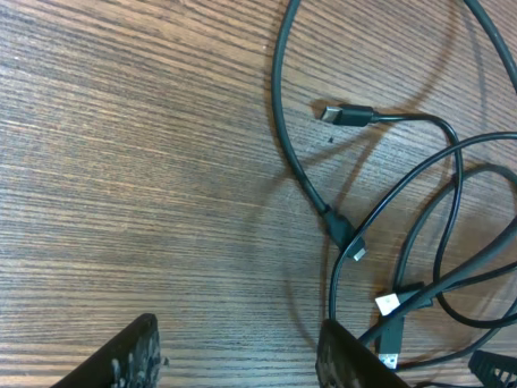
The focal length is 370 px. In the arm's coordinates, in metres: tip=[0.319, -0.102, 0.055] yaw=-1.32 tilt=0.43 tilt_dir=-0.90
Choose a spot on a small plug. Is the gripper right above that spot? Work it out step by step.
Small plug: pixel (347, 115)
Going straight down, the gripper lands at: (178, 240)
Offset right in the image: about 0.078 m
Offset up in the image: about 0.052 m
Image right, in the arm's axes = (cos(yaw), sin(yaw)) = (cos(-1.32), sin(-1.32)) = (0.248, -0.969)
Image up, in the arm's axes = (-sin(yaw), cos(yaw)) = (0.969, 0.248)
Move = offset right * image right + offset up * image up = 0.078 * (0.248, -0.969) + 0.052 * (0.969, 0.248) = (0.070, -0.063) m
Goal = tip + move = (0.319, -0.102) + (0.070, -0.063) = (0.389, -0.165) m
Distance to move = sqrt(0.070^2 + (-0.063)^2) = 0.094 m
Lined up (within 0.02 m)? 0.094 >= 0.02, so no
